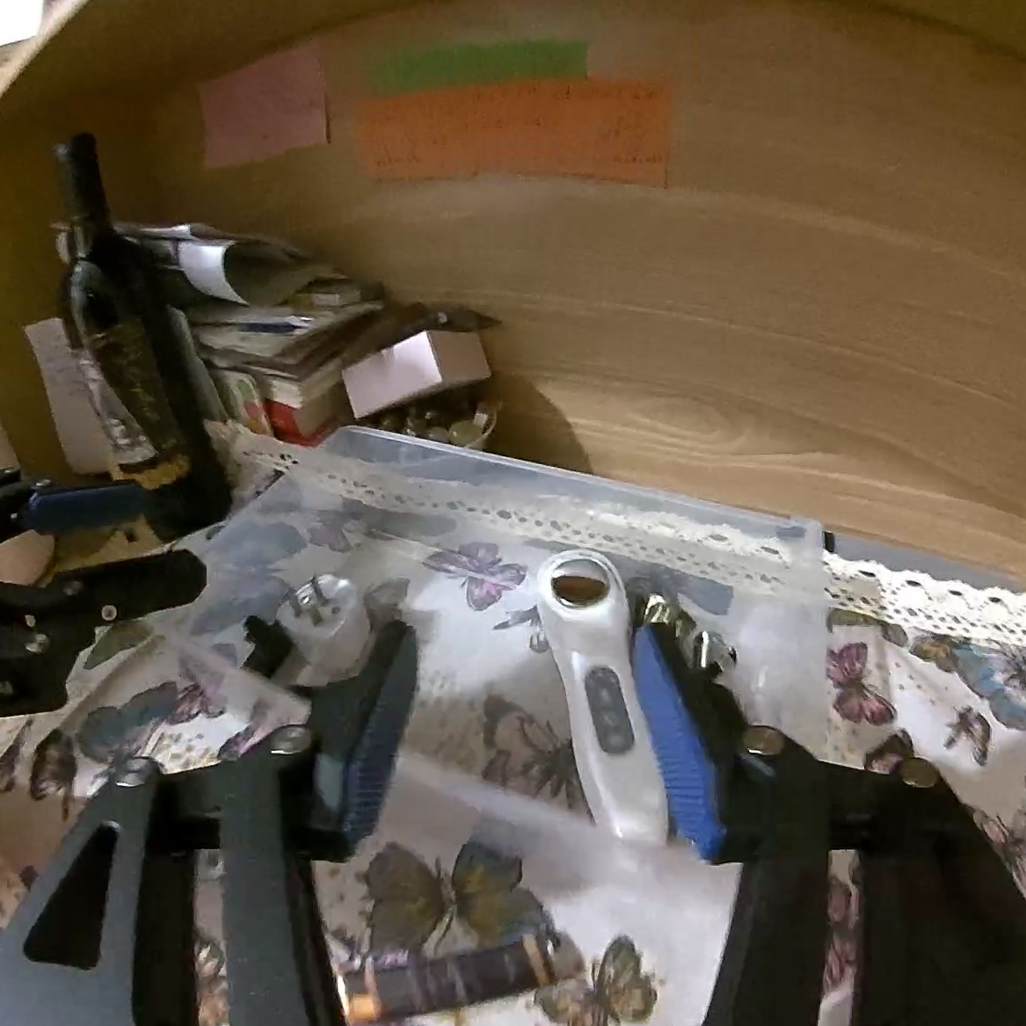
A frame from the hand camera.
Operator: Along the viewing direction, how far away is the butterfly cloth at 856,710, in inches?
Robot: 8.6
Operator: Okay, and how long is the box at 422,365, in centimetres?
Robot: 9.6
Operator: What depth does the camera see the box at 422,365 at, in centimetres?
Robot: 31.5
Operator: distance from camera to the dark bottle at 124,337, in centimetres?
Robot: 24.9
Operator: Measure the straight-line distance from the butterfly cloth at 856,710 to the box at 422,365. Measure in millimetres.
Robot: 307
